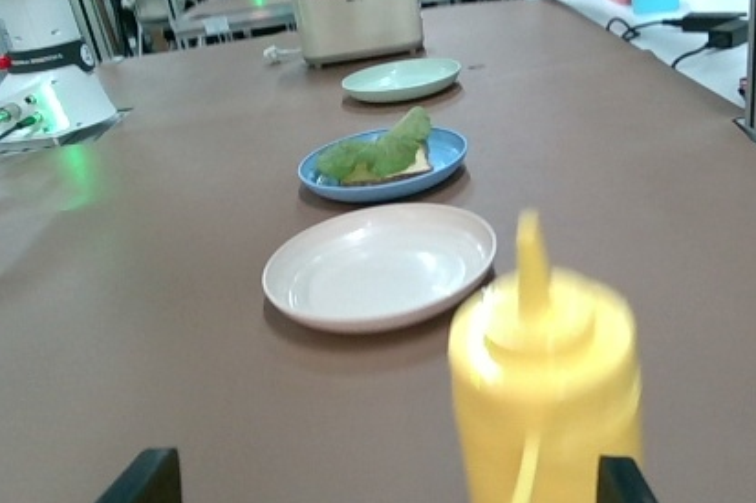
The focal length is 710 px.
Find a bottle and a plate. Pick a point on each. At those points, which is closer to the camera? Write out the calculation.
Bottle: pixel (544, 370), depth ~ 21.0 cm
Plate: pixel (374, 269), depth ~ 61.5 cm
Depths: 21.0 < 61.5
Closer: bottle
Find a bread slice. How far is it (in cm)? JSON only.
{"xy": [361, 178], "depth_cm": 78.1}
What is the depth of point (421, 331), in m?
0.527
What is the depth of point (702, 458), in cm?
38.3
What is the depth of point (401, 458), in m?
0.410
